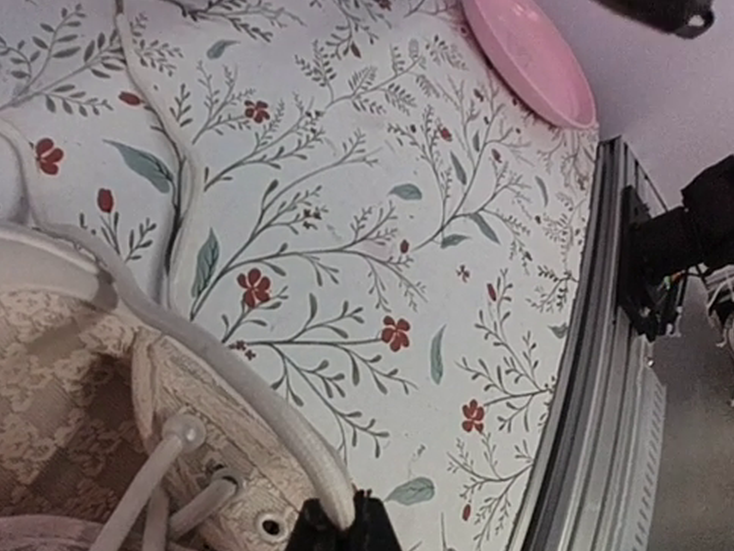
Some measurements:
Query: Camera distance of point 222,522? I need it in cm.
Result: Approximately 10.6 cm
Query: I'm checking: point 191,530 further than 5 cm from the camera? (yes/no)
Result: Yes
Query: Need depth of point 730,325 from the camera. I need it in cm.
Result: Approximately 67.8 cm
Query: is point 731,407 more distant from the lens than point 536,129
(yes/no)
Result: Yes
